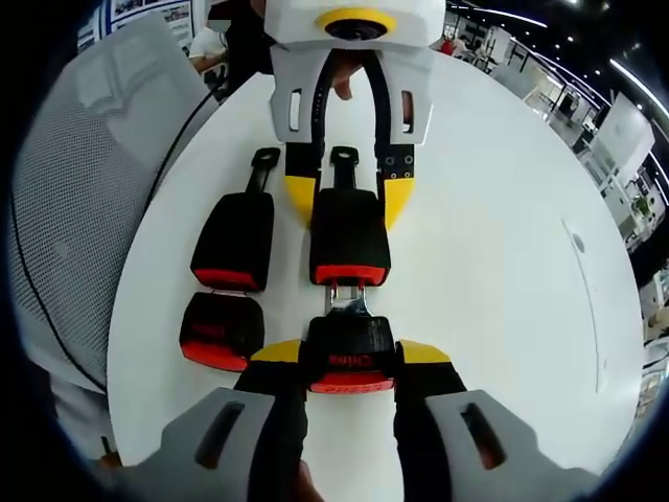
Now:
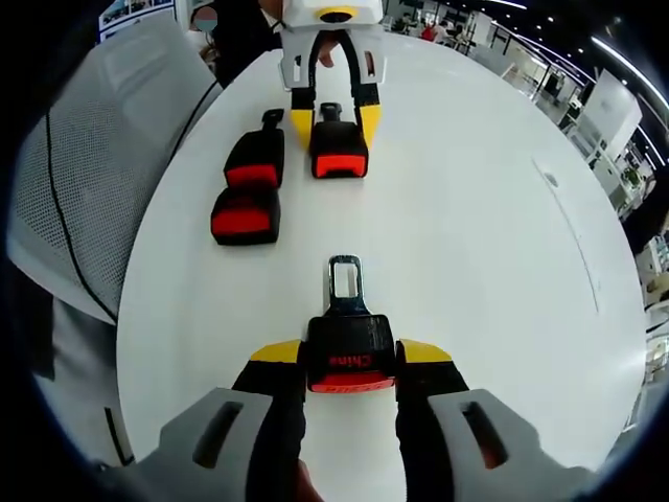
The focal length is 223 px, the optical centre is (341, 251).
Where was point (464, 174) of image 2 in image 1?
[496, 256]
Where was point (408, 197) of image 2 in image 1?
[429, 305]
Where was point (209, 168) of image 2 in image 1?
[184, 235]
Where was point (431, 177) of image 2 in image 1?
[459, 268]
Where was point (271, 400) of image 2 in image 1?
on the gripper
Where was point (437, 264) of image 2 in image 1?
hidden
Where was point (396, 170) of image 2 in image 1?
[418, 261]
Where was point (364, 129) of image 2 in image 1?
[386, 211]
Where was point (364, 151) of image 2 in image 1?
[381, 253]
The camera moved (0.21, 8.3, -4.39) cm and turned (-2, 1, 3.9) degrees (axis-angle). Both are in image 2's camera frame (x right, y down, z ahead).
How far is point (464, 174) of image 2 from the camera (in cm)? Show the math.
Same point in image 1: (496, 256)
Lens distortion: too large to triangulate
Depth ≈ 23.1 cm
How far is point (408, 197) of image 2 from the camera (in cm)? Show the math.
Same point in image 1: (429, 305)
Lens distortion: too large to triangulate
Depth ≈ 20.2 cm
